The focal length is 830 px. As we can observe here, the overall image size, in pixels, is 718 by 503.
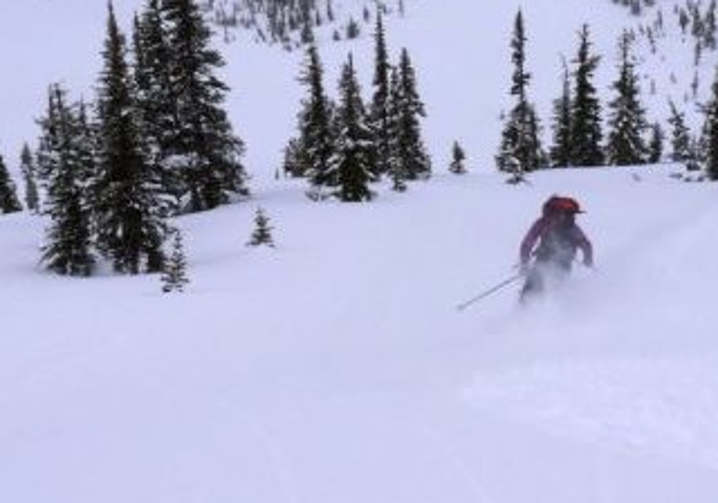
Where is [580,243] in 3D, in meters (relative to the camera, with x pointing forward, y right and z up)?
(14.18, 3.79, 0.14)

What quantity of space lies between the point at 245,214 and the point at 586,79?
32.5m

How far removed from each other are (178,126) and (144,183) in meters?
9.82

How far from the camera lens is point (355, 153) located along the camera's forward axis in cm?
3466

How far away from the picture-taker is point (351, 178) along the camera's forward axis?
34818 millimetres

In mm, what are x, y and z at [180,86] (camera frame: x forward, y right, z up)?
(34613, -7423, 6883)

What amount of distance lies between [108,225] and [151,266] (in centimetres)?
177

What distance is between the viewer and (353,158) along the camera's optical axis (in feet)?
114

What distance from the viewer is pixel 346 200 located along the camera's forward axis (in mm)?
34438

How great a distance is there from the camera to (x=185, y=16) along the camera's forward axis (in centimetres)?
3442

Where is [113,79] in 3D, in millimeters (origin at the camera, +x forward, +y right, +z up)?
(25342, -7471, 5235)

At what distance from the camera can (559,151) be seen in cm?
5909

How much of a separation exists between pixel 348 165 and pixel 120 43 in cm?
1111

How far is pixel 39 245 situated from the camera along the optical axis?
2795 centimetres

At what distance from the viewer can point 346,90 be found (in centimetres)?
3614

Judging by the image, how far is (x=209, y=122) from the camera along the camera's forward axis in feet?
117
